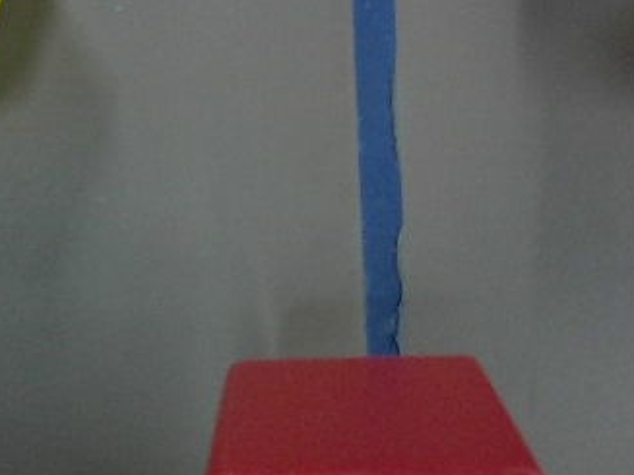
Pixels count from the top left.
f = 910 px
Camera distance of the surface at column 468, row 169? 21.8 centimeters
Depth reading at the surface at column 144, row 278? 21.4 centimeters
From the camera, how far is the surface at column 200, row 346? 21.8 centimeters
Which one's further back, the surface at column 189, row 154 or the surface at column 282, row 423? the surface at column 189, row 154
